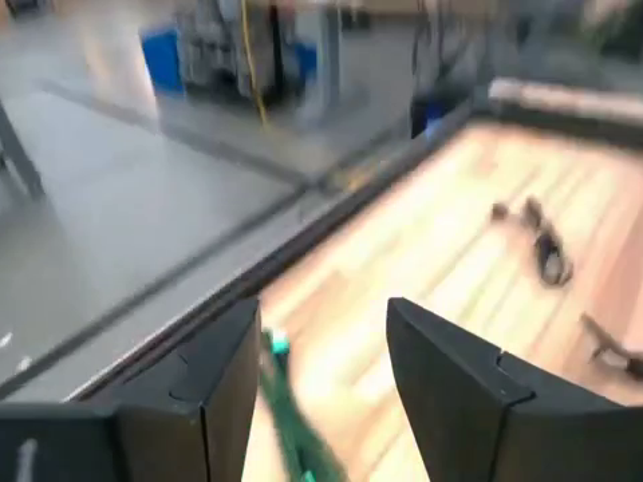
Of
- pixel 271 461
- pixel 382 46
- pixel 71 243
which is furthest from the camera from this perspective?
pixel 382 46

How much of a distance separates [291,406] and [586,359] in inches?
9.10

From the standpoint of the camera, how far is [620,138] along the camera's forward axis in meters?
0.618

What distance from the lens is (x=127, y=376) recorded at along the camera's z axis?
0.331 meters

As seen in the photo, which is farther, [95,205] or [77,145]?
[77,145]

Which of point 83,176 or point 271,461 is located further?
point 83,176

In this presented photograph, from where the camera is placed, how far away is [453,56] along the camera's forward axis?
1.524 meters

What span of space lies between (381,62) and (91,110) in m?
2.486

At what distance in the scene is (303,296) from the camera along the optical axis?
1.364ft

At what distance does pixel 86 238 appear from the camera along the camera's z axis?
1.985 m

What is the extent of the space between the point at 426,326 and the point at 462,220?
439 mm

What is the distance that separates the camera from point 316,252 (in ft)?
1.542

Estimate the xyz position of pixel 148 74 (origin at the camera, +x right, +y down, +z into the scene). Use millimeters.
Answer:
(-1662, -1596, 4024)

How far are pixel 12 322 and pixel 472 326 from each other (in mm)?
1784

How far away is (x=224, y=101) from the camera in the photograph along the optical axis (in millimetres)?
3281

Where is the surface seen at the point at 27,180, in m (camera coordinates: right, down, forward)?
(-1.634, -0.340, 2.274)

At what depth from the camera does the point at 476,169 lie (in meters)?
0.596

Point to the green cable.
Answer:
[291,415]
